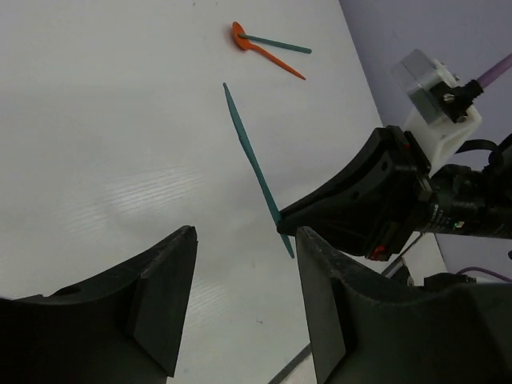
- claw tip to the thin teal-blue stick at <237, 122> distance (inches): 12.2
